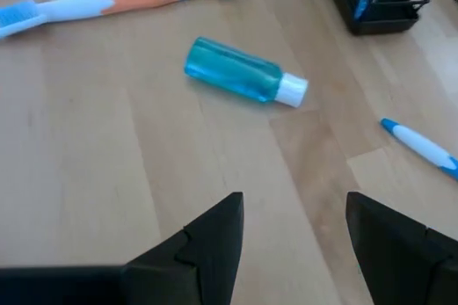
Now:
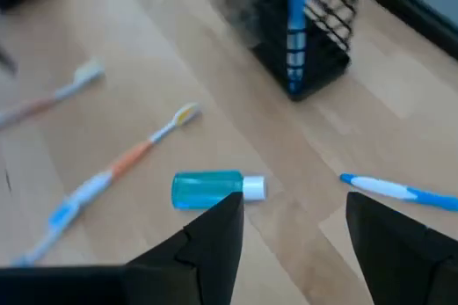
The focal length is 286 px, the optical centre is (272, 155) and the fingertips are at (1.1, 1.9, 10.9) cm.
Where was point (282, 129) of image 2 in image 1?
[331, 51]
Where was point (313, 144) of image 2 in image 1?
[359, 79]
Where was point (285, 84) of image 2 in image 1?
[345, 9]
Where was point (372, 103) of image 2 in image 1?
[426, 70]
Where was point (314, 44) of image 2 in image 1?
out of view
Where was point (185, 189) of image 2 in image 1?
[205, 59]
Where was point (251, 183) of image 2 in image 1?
[292, 82]
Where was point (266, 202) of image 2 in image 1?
[297, 112]
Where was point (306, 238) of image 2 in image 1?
[330, 170]
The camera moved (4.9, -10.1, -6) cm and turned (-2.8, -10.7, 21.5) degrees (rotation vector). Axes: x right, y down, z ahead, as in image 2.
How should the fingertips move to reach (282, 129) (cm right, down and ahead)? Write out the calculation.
Same point in image 1: (331, 51)
Lens distortion: small
With the camera's turn undone = (331, 51) rotated by (2.8, 10.7, -21.5) degrees = (341, 4)
Parallax in y = 4 - 129 = -125 px
Pixels from centre = 4 - 155 = -151 px
Depth = (focal length * move down - pixels from centre * move ahead) / parallax = (286 * (-10.1) - (-151) * (-6)) / (-125) = (-2888.6 - 906) / (-125) = -3794.6 / (-125) = 30.4 cm
Right of the camera = (x - centre x) * depth / focal length = (282 - 272) * 30.4 / 286 = 1.1 cm
Down from the camera = (y - centre y) * depth / focal length = (129 - 155) * 30.4 / 286 = -2.8 cm
Offset = (right, down, depth) - fingertips = (1.1, -2.8, 30.4) - (1.1, 1.9, 10.9) = (0.0, -4.7, 19.5) cm
Between the fingers? no
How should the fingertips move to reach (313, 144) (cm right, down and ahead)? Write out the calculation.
Same point in image 1: (359, 79)
Lens distortion: small
With the camera's turn undone = (359, 79) rotated by (2.8, 10.7, -21.5) degrees = (381, 19)
Parallax in y = 19 - 144 = -125 px
Pixels from centre = 19 - 155 = -136 px
Depth = (focal length * move down - pixels from centre * move ahead) / parallax = (286 * (-10.1) - (-136) * (-6)) / (-125) = (-2888.6 - 816) / (-125) = -3704.6 / (-125) = 29.6 cm
Right of the camera = (x - centre x) * depth / focal length = (313 - 272) * 29.6 / 286 = 4.2 cm
Down from the camera = (y - centre y) * depth / focal length = (144 - 155) * 29.6 / 286 = -1.1 cm
Offset = (right, down, depth) - fingertips = (4.2, -1.1, 29.6) - (1.1, 1.9, 10.9) = (3.1, -3.0, 18.7) cm
Between the fingers? no
